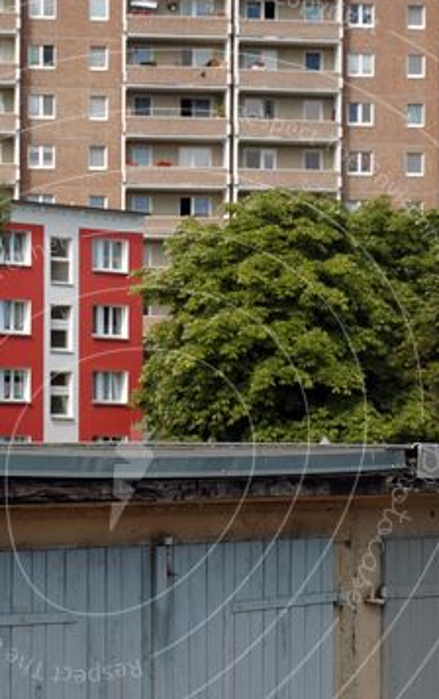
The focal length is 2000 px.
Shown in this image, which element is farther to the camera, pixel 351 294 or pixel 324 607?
pixel 351 294

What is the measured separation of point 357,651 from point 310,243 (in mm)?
47360

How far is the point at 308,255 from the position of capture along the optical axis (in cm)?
5937

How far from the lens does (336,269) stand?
5419 cm

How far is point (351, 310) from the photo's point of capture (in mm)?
56352

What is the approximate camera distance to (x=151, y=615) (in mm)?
10009

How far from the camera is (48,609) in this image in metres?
9.42

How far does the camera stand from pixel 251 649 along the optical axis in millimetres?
10668

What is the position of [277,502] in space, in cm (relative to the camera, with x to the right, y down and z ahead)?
(32, 83, 1091)

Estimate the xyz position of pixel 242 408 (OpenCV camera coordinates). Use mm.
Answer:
(598, 1554, 53121)

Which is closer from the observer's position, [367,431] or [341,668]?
[341,668]

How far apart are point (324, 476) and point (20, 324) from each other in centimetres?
5088

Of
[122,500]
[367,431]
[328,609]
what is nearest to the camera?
[122,500]

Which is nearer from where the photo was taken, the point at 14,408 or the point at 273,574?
the point at 273,574

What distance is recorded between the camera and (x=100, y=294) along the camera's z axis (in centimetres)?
6299

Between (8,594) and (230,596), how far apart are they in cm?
167

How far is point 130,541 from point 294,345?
4341 cm

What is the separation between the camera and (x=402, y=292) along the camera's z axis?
63.6 metres

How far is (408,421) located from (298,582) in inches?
1734

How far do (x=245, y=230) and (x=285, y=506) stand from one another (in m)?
45.6

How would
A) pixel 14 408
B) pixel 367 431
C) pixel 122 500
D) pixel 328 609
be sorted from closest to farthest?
pixel 122 500
pixel 328 609
pixel 367 431
pixel 14 408

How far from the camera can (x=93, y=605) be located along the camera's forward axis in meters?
9.67

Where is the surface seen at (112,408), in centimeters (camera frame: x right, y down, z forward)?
(-352, 193, 6606)
